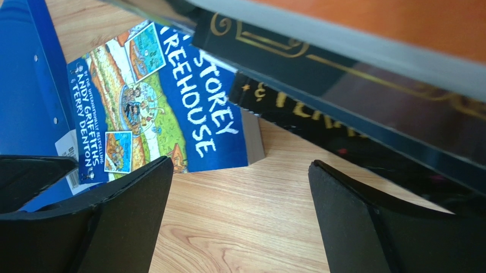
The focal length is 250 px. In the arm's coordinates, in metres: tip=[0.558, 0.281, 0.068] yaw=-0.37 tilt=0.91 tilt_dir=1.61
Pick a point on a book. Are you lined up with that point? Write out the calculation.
Book: pixel (154, 111)
Spot straight below the gripper: (252, 158)
Gap right in the picture ≈ -0.088 m
Gap up in the picture ≈ 0.034 m
Picture right, in the arm's axes = (cos(yaw), sin(yaw)) = (cos(-0.37), sin(-0.37)) = (0.932, -0.362)
Picture up, in the arm's axes = (-sin(yaw), cos(yaw)) = (0.362, 0.932)
Move = gap right * picture right + gap up * picture up = -0.088 * (0.932, -0.362) + 0.034 * (0.362, 0.932) = (-0.070, 0.064) m
Target = tip + move = (0.558, 0.281) + (-0.070, 0.064) = (0.488, 0.345) m
Distance to move = sqrt((-0.070)^2 + 0.064^2) = 0.095 m
Lined up (within 0.02 m)? 0.095 >= 0.02, so no
